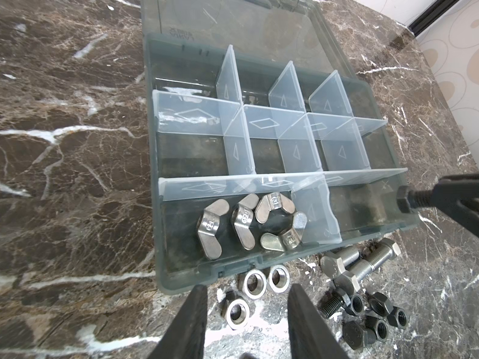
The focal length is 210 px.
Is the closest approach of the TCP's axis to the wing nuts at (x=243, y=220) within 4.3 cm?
yes
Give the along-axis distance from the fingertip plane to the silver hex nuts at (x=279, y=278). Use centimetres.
8.2 cm from the fingertips.
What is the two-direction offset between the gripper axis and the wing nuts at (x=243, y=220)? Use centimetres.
It's 0.2 cm left and 3.0 cm down.
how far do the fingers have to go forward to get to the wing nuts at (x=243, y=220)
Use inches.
Around 3.8 in forward.
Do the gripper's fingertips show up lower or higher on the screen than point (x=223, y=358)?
The gripper's fingertips are higher in the image.
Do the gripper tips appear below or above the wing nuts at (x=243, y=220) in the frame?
The gripper tips appear below the wing nuts at (x=243, y=220) in the frame.
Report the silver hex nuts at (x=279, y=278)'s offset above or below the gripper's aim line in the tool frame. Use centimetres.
You'd move 8.8 cm down.
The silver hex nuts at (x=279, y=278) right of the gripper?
yes
